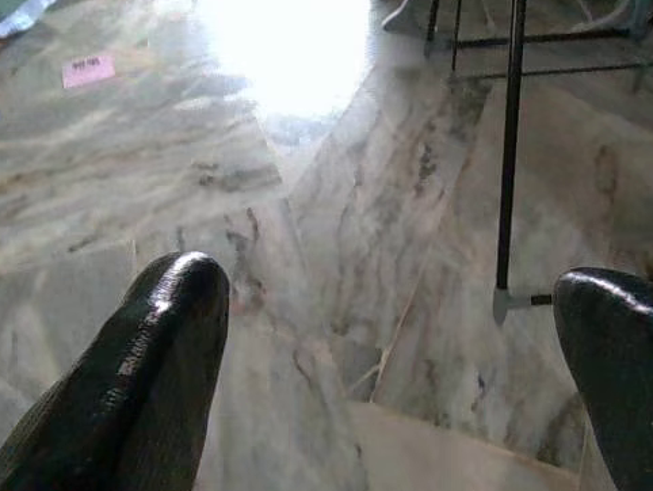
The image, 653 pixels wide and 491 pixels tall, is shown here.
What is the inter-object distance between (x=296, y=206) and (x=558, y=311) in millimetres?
986

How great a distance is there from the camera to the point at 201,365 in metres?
0.087

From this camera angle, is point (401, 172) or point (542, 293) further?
point (401, 172)

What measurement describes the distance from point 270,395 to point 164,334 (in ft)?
2.599

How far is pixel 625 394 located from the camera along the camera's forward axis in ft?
0.249

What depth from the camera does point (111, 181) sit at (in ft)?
3.841

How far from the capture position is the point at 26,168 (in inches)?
48.01

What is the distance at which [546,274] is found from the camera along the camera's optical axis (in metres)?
0.925

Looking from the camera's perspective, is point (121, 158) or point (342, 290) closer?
point (342, 290)

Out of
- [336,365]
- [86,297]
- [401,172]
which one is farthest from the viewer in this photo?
[401,172]

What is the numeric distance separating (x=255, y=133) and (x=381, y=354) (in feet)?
2.003

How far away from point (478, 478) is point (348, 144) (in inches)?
28.21

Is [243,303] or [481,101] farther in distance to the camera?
[481,101]

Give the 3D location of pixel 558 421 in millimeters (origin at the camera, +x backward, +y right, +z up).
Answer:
(-767, 334, -252)

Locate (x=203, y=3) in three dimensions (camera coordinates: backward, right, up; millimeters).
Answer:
(-1633, -356, 708)

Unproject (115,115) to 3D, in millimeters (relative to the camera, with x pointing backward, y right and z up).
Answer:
(-1313, -489, 302)

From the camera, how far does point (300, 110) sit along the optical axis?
1.274m

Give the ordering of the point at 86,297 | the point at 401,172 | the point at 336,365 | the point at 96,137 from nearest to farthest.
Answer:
the point at 336,365, the point at 86,297, the point at 401,172, the point at 96,137

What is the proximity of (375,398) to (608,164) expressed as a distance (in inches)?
27.04

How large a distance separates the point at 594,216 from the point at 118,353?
1.069 metres

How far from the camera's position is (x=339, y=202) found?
1.076 meters

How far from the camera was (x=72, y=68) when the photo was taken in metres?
1.459

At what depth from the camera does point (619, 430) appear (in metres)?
0.078
